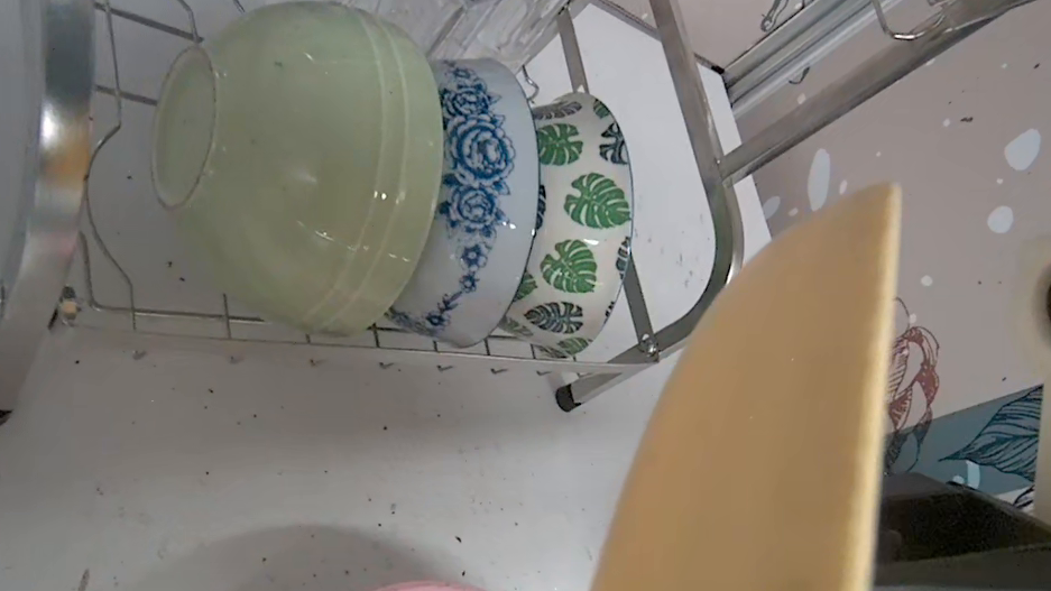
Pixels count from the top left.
Which way must the pale green bowl at (295,149) move to reach the leaf-print bowl at (587,195), left or right? Right.
Is the pale green bowl at (295,149) thinner than 5.5 in in width? Reply YES or NO. YES.
